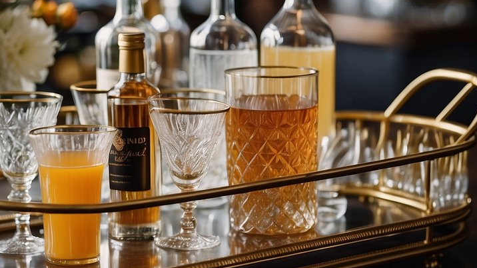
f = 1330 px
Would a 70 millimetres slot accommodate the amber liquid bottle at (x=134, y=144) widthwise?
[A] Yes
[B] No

[A] Yes

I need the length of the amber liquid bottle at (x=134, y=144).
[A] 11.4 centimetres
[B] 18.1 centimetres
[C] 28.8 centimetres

[B] 18.1 centimetres

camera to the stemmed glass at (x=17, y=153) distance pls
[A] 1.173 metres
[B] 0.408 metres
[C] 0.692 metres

[A] 1.173 metres

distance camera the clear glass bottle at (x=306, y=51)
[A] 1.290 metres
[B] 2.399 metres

[A] 1.290 metres

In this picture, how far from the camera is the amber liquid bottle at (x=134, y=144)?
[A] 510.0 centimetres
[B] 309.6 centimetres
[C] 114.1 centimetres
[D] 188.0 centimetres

[C] 114.1 centimetres

